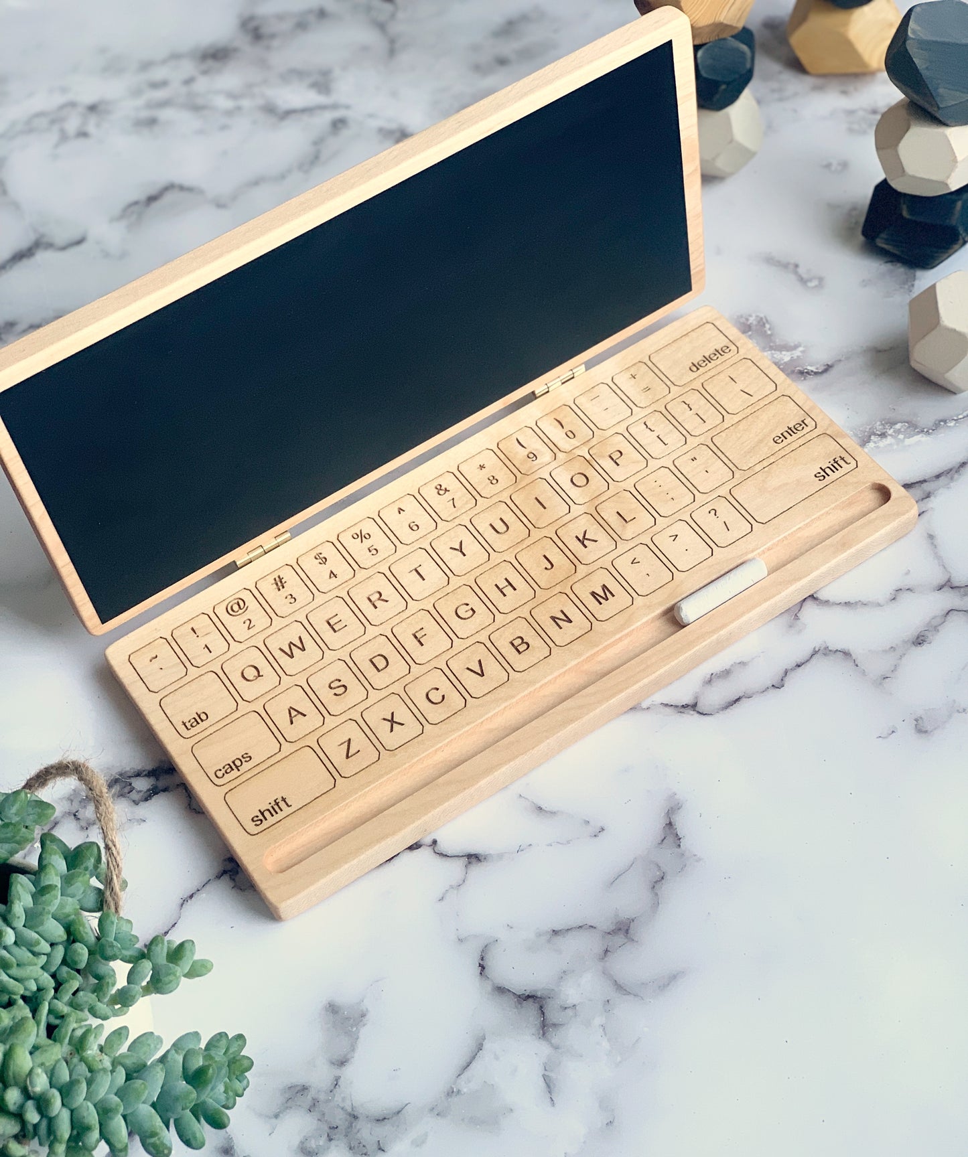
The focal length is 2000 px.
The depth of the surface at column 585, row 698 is 0.684 meters.
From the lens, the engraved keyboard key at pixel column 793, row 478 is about 0.723 meters away.
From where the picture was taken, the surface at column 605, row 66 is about 0.665 meters away.
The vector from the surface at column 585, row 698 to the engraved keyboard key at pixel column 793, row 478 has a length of 0.116 meters.
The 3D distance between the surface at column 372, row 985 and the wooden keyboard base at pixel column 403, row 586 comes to 0.141 meters.
